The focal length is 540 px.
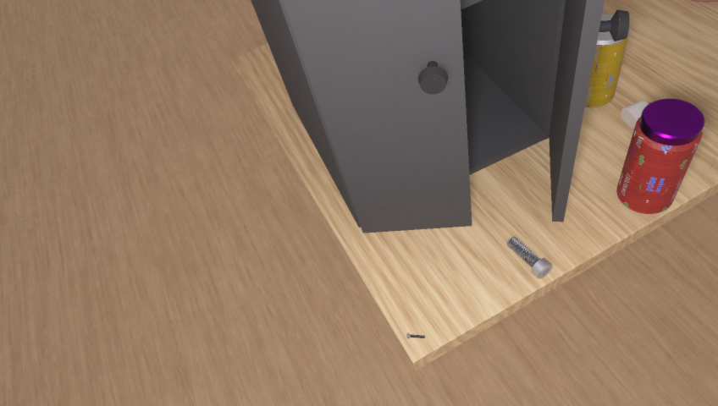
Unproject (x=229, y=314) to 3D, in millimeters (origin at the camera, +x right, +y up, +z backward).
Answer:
(-419, -359, -1725)

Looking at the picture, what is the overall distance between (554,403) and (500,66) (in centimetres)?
96.0

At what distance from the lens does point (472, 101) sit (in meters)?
0.845

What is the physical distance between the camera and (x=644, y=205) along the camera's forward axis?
2.185ft

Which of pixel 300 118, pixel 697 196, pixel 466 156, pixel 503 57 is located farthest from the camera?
pixel 300 118

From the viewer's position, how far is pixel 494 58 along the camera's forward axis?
32.42 inches

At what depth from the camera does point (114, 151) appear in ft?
7.625

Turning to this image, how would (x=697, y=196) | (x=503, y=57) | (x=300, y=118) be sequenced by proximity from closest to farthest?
(x=697, y=196), (x=503, y=57), (x=300, y=118)

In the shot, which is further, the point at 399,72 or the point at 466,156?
the point at 466,156

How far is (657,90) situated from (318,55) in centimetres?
56.8

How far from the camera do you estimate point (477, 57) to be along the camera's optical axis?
0.881 meters

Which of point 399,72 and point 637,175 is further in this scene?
point 637,175

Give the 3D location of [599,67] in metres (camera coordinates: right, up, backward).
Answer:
(0.333, 0.188, -0.742)

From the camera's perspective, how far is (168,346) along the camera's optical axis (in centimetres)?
169.8

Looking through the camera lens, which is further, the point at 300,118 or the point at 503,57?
the point at 300,118

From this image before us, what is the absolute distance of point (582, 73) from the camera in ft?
1.654

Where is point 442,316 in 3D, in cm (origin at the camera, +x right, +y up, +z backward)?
(10.2, -13.9, -65.5)

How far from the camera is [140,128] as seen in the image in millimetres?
2383

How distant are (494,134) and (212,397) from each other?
120.3cm

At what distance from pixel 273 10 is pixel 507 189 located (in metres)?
0.398

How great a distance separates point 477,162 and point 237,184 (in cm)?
144.1

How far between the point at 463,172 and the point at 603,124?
0.948ft

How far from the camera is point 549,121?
2.493ft
